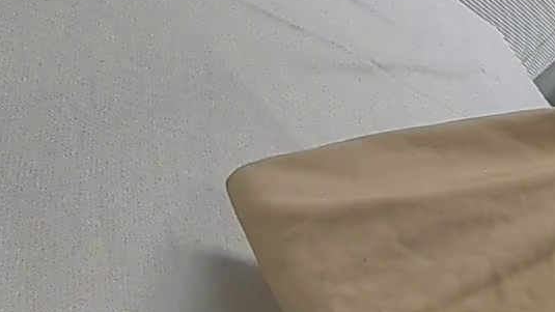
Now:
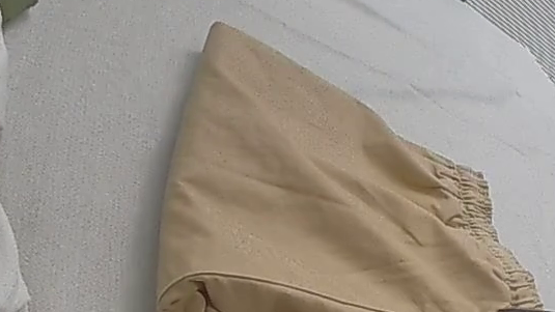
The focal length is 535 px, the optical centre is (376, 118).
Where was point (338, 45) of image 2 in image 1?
[294, 18]
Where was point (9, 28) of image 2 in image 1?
out of view
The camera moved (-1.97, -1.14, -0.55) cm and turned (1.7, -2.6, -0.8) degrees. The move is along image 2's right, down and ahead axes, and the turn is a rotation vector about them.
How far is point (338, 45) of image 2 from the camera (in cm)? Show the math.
Same point in image 1: (294, 18)
Lens distortion: small
Without the rotation = (294, 18) rotated by (-1.7, 2.6, 0.8) degrees = (320, 34)
Shift in x = 320 - 338 = -18 px
Pixels from centre = 320 - 376 = -56 px
Depth = (focal length * move right - pixels from centre * move ahead) / shift = (535 * (-1.97) - (-56) * (-0.55)) / (-18) = (-1053.95 - 30.8) / (-18) = -1084.75 / (-18) = 60.3 cm
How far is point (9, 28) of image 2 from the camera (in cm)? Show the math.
Same point in image 1: out of view, so can't triangulate
Estimated depth ≈ 27.6 cm
